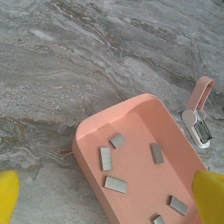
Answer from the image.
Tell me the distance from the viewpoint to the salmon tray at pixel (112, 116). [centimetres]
Approximately 24.5 cm.
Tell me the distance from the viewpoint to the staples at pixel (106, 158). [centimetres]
Approximately 21.6 cm.
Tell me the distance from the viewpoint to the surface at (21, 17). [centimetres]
Approximately 26.0 cm.
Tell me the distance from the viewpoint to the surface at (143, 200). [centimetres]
Approximately 21.9 cm.
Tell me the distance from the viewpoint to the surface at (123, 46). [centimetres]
Approximately 33.0 cm.
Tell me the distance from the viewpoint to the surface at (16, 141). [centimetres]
Approximately 18.8 cm.
